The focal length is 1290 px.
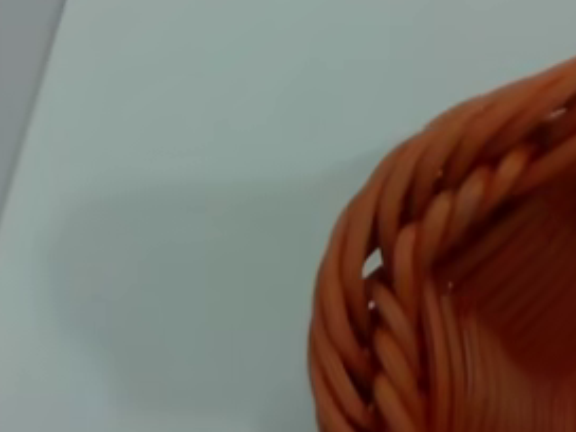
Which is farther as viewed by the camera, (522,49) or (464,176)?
(522,49)

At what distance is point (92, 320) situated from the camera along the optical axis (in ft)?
1.028

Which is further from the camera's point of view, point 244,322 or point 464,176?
point 244,322

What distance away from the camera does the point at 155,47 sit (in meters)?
0.320

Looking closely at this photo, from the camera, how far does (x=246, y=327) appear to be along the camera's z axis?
0.985 ft

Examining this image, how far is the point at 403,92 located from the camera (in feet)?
0.967

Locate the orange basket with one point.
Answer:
(380, 358)

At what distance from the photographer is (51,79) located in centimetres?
32.7

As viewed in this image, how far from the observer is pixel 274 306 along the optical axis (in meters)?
0.299

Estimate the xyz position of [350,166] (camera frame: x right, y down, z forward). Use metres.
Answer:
(0.014, -0.011, 0.296)

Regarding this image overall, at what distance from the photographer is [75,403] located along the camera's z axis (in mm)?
311

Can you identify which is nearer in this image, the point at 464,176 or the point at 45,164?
the point at 464,176

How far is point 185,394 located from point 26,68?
0.091 m

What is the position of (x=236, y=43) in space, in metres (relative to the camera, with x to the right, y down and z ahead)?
(-0.013, -0.042, 0.314)

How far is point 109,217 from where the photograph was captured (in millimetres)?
316

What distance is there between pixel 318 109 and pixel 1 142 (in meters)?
0.080

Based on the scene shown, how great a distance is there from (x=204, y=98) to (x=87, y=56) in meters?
0.034

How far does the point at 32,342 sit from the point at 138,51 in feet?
0.253
